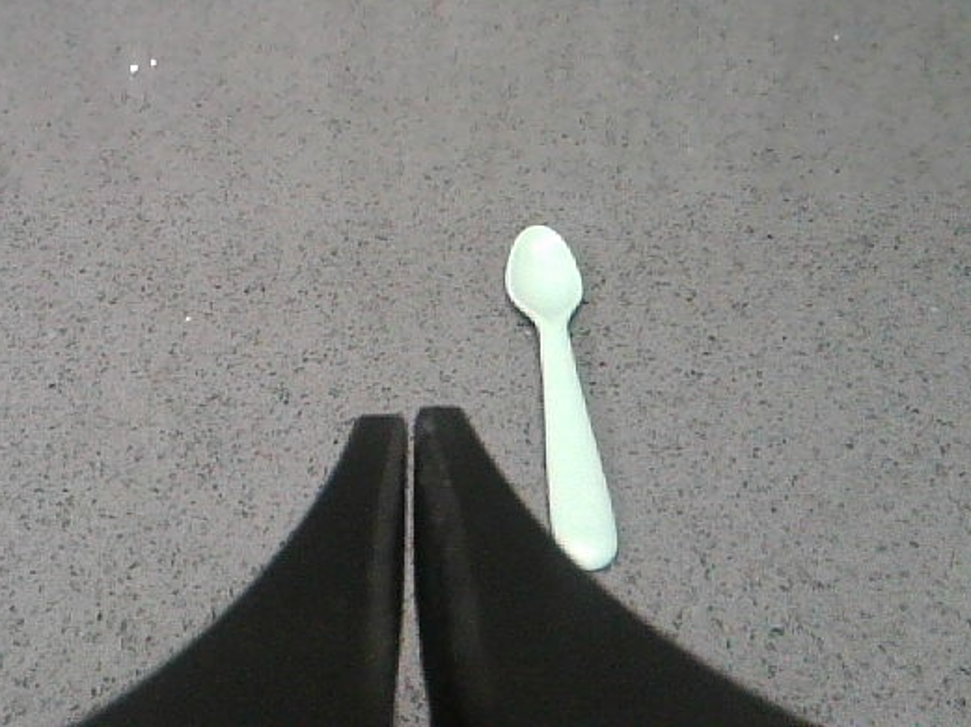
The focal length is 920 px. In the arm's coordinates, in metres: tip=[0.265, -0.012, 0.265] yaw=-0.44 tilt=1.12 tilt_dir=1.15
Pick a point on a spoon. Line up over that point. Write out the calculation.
Spoon: at (543, 278)
Where the gripper would land: below the image
Gap right in the image ≈ 0.058 m
Gap up in the image ≈ 0.202 m
Image right, in the arm's axes = (cos(yaw), sin(yaw)) = (cos(-0.44), sin(-0.44)) = (0.905, -0.426)
Image up, in the arm's axes = (-sin(yaw), cos(yaw)) = (0.426, 0.905)
Move = gap right × image right + gap up × image up = 0.058 × (0.905, -0.426) + 0.202 × (0.426, 0.905) = (0.139, 0.158) m
Goal = tip + move = (0.265, -0.012) + (0.139, 0.158) = (0.404, 0.146) m
Length of the move = √(0.139² + 0.158²) = 0.210 m
Lined up before the move (within 0.02 m)? 0.210 ≥ 0.02, so no
